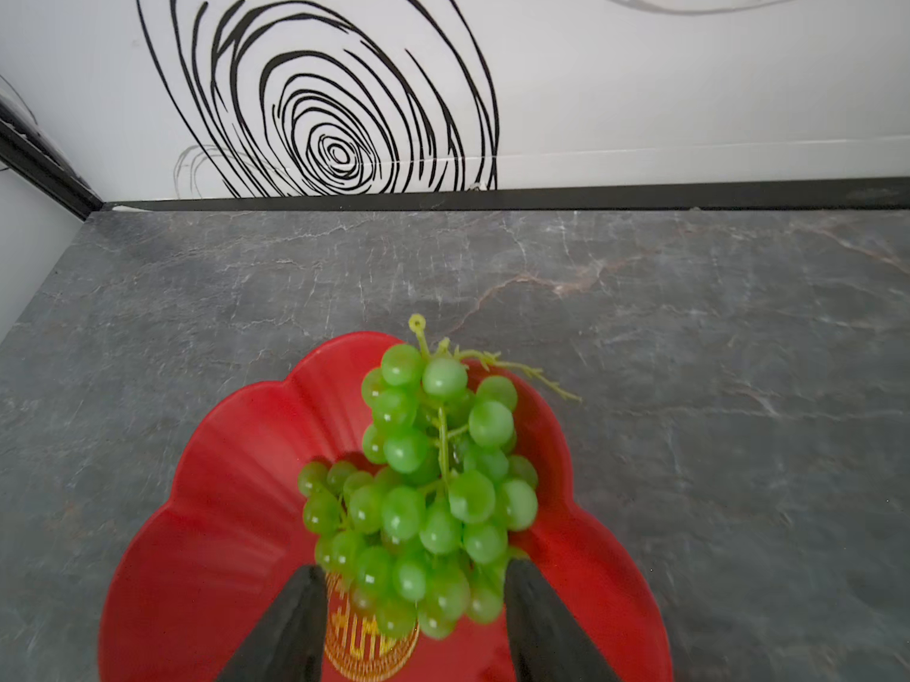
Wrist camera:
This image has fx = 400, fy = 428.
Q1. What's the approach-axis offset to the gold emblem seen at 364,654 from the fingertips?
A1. 2.2 in

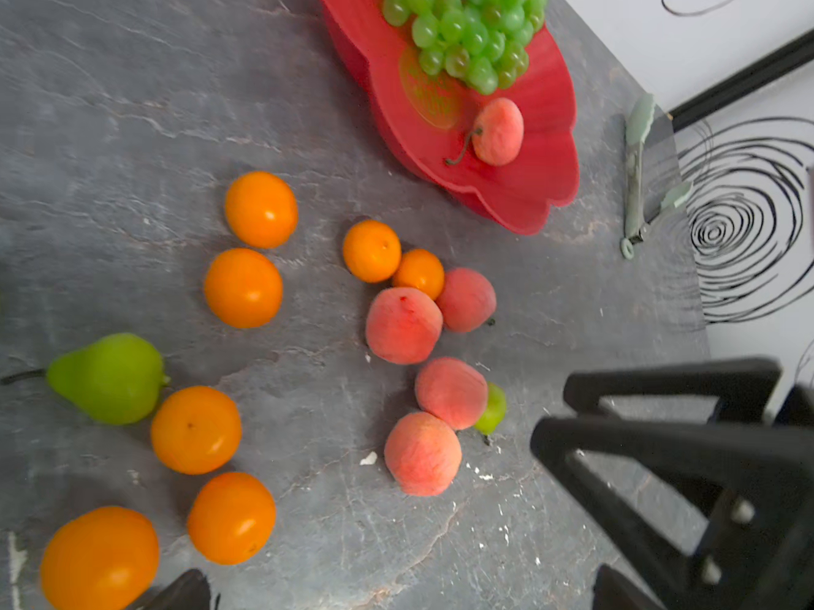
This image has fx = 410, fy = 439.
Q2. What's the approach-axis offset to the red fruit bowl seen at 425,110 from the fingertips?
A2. 11.2 in

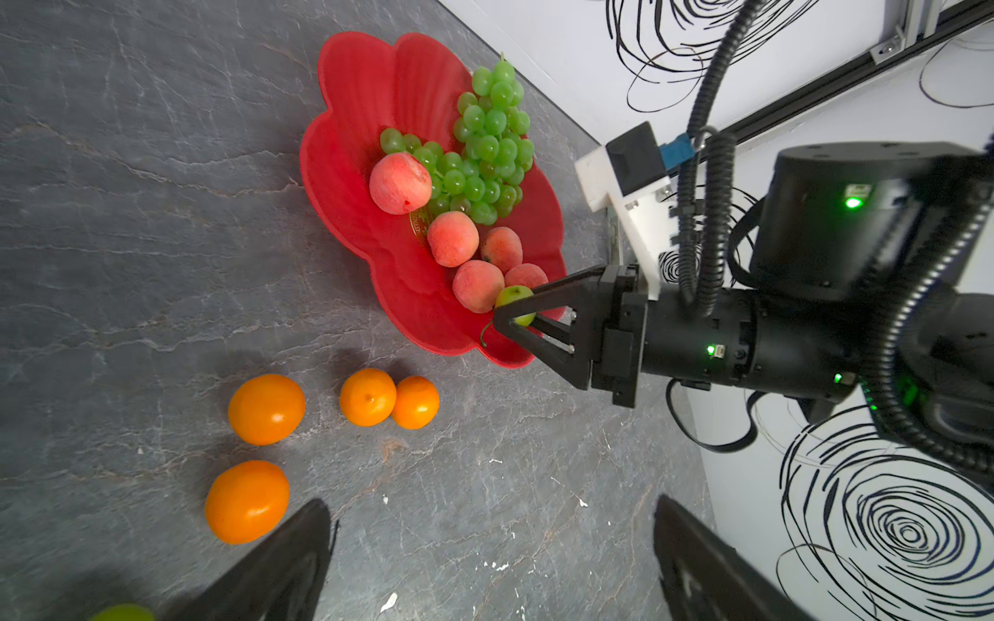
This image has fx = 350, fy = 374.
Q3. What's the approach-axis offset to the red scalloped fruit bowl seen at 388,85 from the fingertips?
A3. 9.7 in

